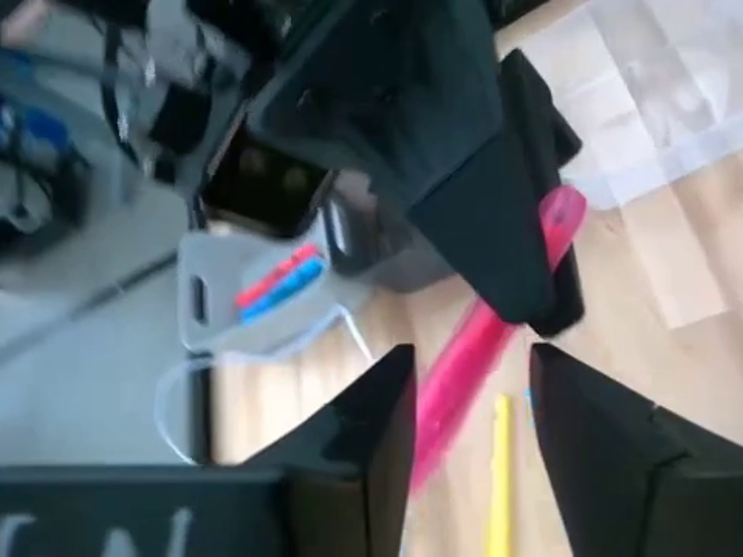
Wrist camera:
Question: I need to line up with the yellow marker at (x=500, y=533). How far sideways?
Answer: Right 41 mm.

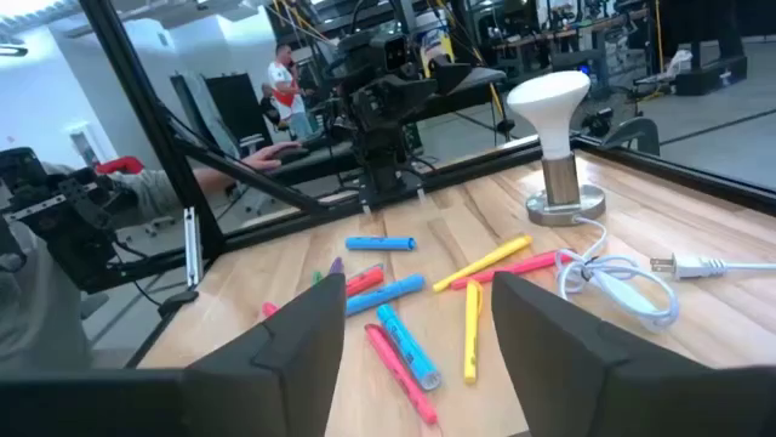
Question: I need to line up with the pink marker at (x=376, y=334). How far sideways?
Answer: Left 19 mm.

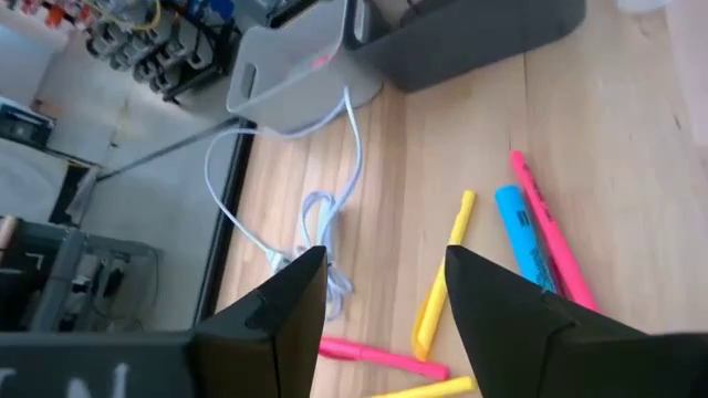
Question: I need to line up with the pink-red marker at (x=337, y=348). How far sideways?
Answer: Left 27 mm.

